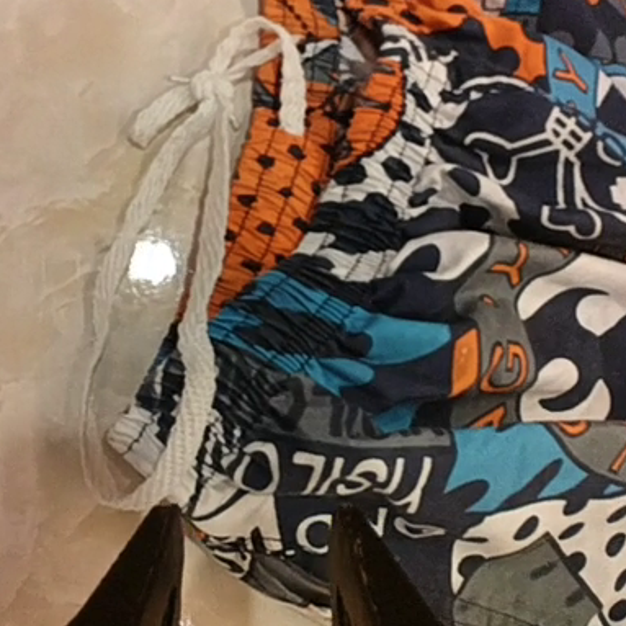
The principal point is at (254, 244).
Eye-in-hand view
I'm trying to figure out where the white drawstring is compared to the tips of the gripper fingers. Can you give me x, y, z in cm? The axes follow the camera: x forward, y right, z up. [8.8, -1.7, 10.2]
